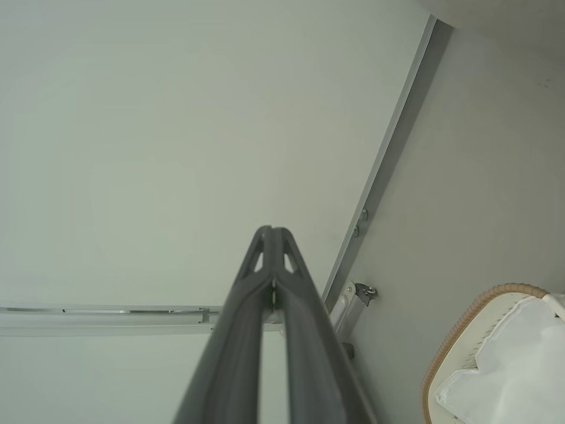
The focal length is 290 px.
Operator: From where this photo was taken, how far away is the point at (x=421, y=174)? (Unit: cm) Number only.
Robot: 71.7
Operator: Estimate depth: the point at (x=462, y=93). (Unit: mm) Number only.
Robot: 611
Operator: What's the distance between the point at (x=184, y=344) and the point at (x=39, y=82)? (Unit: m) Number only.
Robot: 0.711
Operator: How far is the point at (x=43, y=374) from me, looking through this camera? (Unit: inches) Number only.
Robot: 24.9
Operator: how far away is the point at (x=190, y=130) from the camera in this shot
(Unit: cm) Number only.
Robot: 63.4
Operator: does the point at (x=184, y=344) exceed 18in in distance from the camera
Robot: Yes
